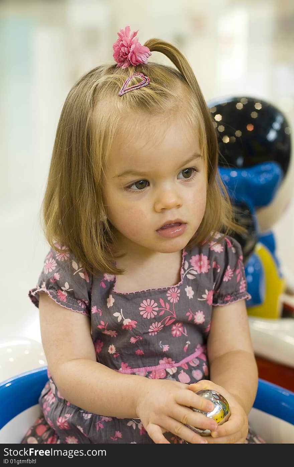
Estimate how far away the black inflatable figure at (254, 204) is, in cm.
158.9
